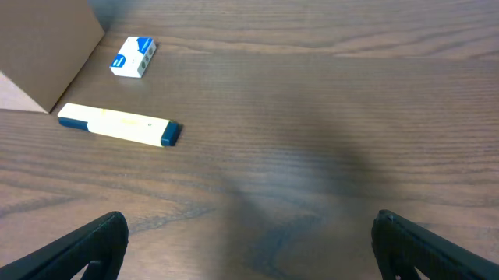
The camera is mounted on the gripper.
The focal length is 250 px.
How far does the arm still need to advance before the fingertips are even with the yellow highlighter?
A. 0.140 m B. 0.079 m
A.
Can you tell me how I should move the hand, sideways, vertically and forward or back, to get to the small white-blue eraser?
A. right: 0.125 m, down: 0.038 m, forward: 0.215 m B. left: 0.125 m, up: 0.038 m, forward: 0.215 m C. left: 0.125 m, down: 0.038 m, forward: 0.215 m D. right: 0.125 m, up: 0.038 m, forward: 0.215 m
B.
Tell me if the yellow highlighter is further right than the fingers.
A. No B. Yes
A.
